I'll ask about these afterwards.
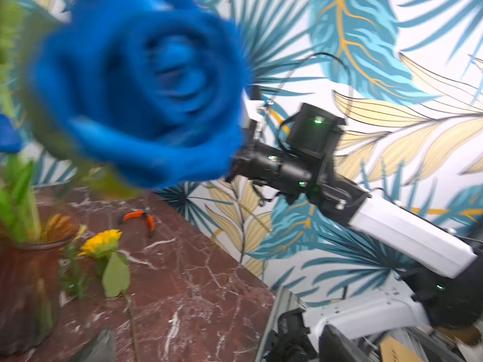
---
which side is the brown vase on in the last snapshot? left
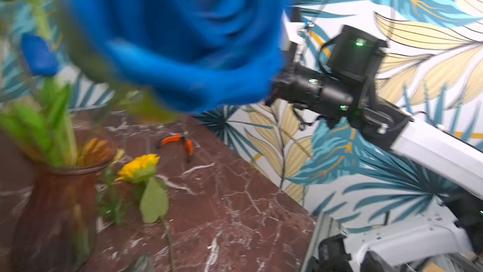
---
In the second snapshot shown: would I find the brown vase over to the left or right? left
